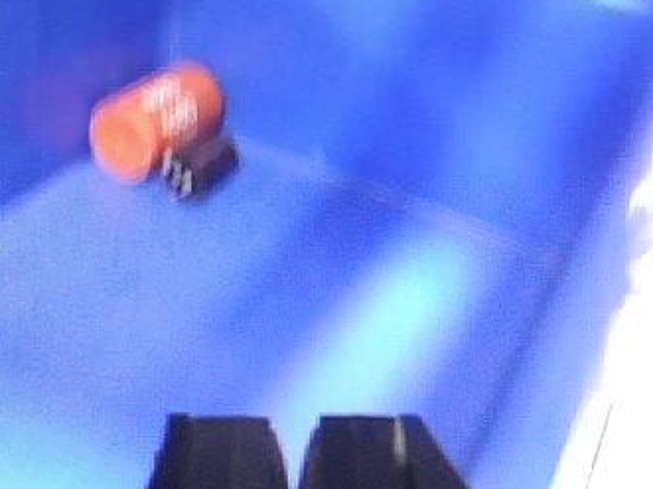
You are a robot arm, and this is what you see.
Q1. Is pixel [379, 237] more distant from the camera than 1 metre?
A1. no

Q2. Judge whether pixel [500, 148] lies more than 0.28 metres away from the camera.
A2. yes

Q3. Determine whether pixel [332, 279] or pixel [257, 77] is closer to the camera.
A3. It's pixel [332, 279].

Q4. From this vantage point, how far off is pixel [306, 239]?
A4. It's about 0.533 metres away.

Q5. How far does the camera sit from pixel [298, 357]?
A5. Estimated at 0.456 metres.

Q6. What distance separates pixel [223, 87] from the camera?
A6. 0.602 metres from the camera.

